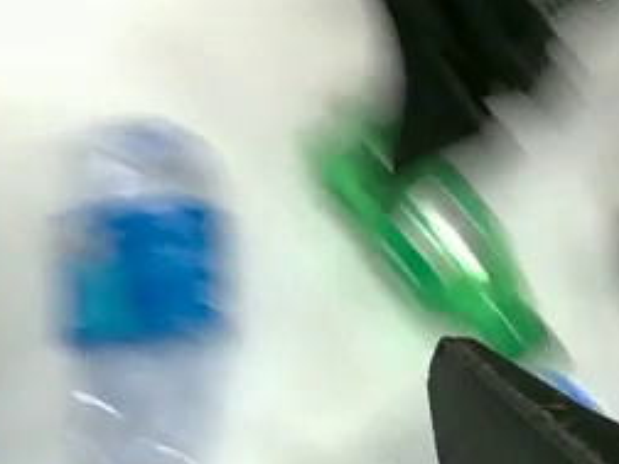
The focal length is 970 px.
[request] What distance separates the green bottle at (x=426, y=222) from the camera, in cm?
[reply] 48.4
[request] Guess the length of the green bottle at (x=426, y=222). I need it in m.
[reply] 0.156
